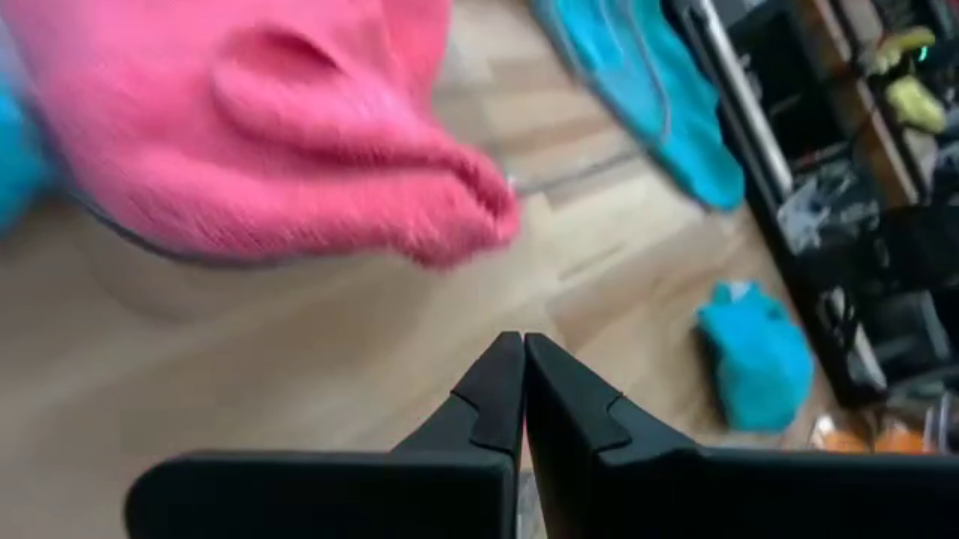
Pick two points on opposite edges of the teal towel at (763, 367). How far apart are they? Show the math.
True span ≈ 12.8 cm
Edge pixels: (740, 284), (781, 429)
Span in pixels = √((781 − 740)² + (429 − 284)²) = 151 px
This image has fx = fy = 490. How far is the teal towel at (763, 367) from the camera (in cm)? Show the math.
Distance from the camera = focal length × true span / span in pixels = 490 × 12.8 / 151 = 41.5 cm
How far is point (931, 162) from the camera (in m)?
1.416
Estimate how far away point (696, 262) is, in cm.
45.0
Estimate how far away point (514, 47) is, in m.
0.373
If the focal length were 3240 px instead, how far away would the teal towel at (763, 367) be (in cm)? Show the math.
Distance from the camera = focal length × true span / span in pixels = 3240 × 12.8 / 151 = 274.6 cm
